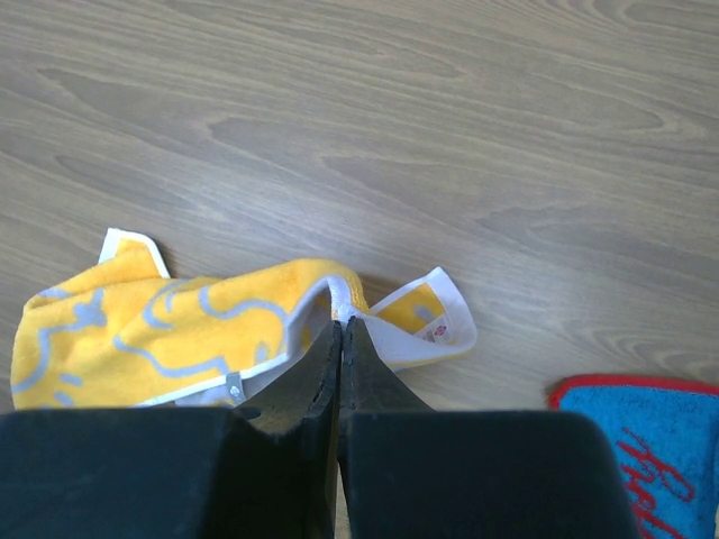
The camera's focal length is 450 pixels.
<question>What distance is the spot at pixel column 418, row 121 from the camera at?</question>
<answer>13.8 inches from the camera.</answer>
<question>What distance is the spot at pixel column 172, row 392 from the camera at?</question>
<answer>13.9 inches from the camera.</answer>
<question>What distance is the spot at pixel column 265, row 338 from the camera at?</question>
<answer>12.8 inches from the camera.</answer>
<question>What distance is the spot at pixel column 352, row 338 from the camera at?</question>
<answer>4.8 inches from the camera.</answer>
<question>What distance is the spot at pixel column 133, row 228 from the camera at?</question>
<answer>15.4 inches from the camera.</answer>
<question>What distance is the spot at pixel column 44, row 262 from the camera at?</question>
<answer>16.0 inches from the camera.</answer>
